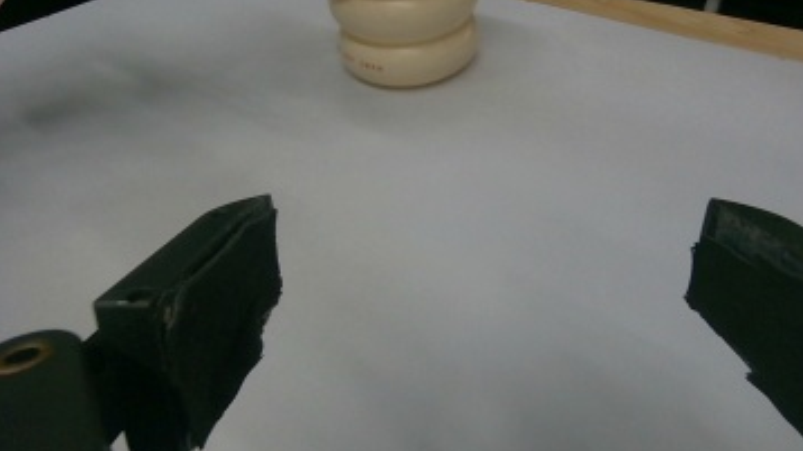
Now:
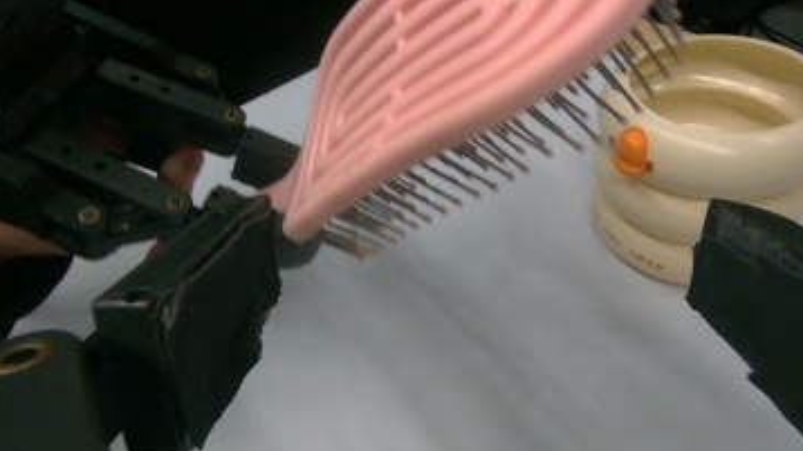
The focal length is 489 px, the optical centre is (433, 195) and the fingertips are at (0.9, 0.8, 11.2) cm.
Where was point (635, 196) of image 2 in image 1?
[351, 9]
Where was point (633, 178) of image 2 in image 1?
out of view
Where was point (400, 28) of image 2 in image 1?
out of view
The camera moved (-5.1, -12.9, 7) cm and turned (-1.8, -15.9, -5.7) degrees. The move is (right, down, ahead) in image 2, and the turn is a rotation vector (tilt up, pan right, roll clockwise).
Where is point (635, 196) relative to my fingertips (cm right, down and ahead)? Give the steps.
In image 1: (351, 9)
Lens distortion: small
With the camera's turn undone = (351, 9) rotated by (1.8, 15.9, 5.7) degrees = (507, -9)
Shift in y = -9 - 196 = -205 px
Pixels from centre = -9 - 195 = -204 px
Depth = (focal length * move down - pixels from centre * move ahead) / shift = (489 * (-12.9) - (-204) * 7) / (-205) = (-6308.1 - (-1428)) / (-205) = -4880.1 / (-205) = 23.8 cm
Right of the camera = (x - centre x) * depth / focal length = (635 - 433) * 23.8 / 489 = 9.8 cm
Down from the camera = (y - centre y) * depth / focal length = (196 - 195) * 23.8 / 489 = 0.0 cm
Offset = (right, down, depth) - fingertips = (9.8, 0.0, 23.8) - (0.9, 0.8, 11.2) = (8.9, -0.8, 12.6) cm
Between the fingers? no
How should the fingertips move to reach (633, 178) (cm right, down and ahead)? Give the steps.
In image 1: out of view, so can't triangulate
Depth ~ 22.5 cm
Right of the camera = (x - centre x) * depth / focal length = (633 - 433) * 22.5 / 489 = 9.2 cm
Down from the camera = (y - centre y) * depth / focal length = (178 - 195) * 22.5 / 489 = -0.8 cm
Offset = (right, down, depth) - fingertips = (9.2, -0.8, 22.5) - (0.9, 0.8, 11.2) = (8.3, -1.6, 11.3) cm
Between the fingers? no
